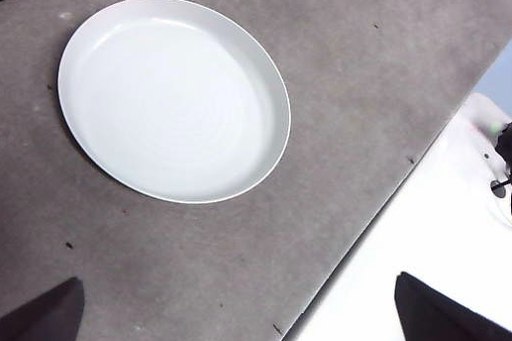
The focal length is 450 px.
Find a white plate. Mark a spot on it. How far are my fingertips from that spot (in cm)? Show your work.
Where the fingertips would meet: pixel (244, 287), depth ≈ 12.3 cm
White plate: pixel (172, 98), depth ≈ 36.9 cm
Ahead = object depth − fingertip depth = 36.9 − 12.3 = 24.6 cm
Right of the fingertips ≈ -5.7 cm
Down from the fingertips ≈ -9.6 cm
Total distance = √(ahead² + right² + down²) = √(24.6² + (-5.7)² + (-9.6)²) = 27.0 cm
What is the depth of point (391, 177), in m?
0.425
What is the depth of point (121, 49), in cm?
36.8
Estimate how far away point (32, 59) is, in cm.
34.3
